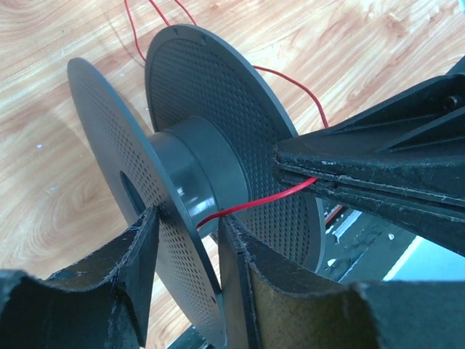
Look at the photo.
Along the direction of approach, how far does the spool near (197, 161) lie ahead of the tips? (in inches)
1.4 in in the pointing direction.

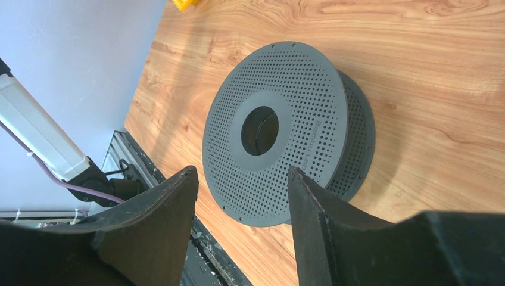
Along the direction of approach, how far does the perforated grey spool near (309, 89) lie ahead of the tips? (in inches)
4.2 in in the pointing direction.

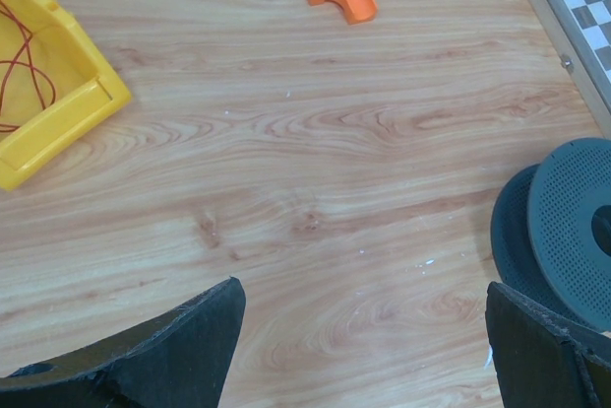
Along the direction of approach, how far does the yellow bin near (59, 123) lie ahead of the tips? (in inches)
7.6 in in the pointing direction.

